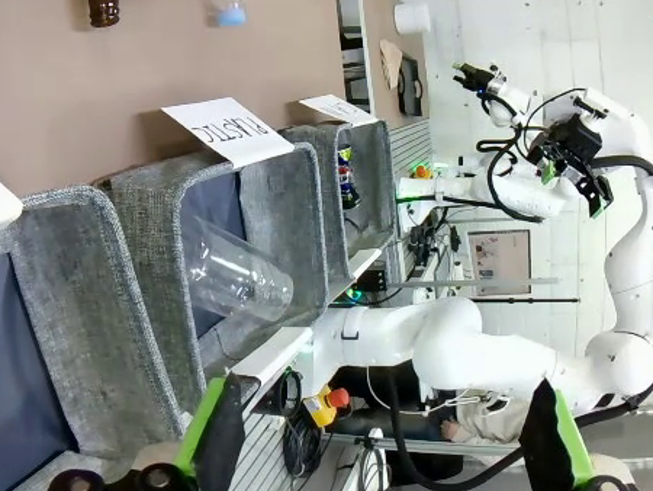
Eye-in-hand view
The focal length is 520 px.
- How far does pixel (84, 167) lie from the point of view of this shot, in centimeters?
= 43.2
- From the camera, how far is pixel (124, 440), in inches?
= 14.7
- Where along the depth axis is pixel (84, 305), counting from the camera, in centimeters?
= 35.5
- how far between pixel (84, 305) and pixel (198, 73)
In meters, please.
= 0.352
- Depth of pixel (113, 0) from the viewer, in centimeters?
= 42.3
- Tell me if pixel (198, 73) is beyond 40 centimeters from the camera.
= Yep
